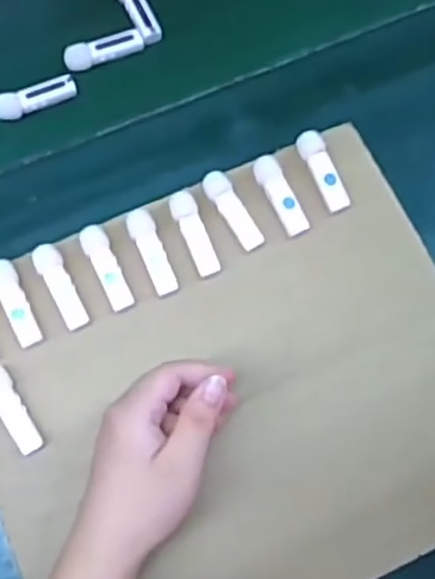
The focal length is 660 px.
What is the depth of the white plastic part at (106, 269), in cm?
47.7
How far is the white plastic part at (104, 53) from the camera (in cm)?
54.0
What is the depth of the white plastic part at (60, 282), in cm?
47.5
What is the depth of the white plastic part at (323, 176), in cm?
50.1
